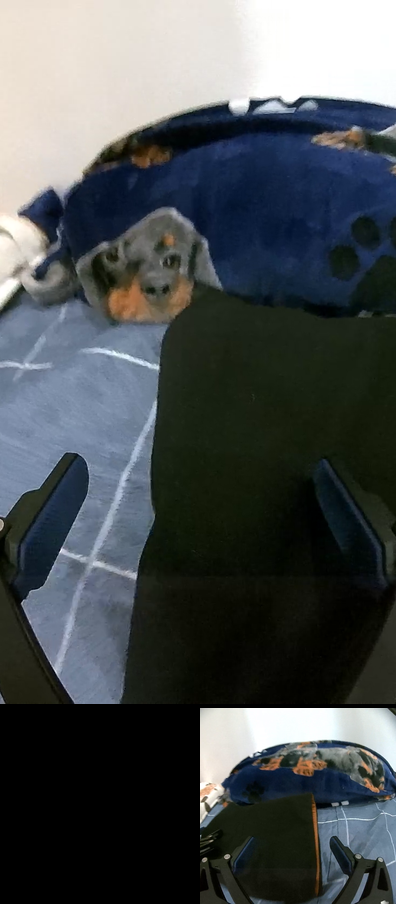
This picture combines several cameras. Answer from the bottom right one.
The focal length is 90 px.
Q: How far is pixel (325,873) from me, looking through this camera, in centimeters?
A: ~10.7 cm
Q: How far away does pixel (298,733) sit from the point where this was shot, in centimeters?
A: ~28.2 cm
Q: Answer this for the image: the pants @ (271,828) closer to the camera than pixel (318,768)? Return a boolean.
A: true
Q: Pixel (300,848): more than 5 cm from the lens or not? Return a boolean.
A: true
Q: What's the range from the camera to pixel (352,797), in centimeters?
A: ~20.5 cm
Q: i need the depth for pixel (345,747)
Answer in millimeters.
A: ~229 mm
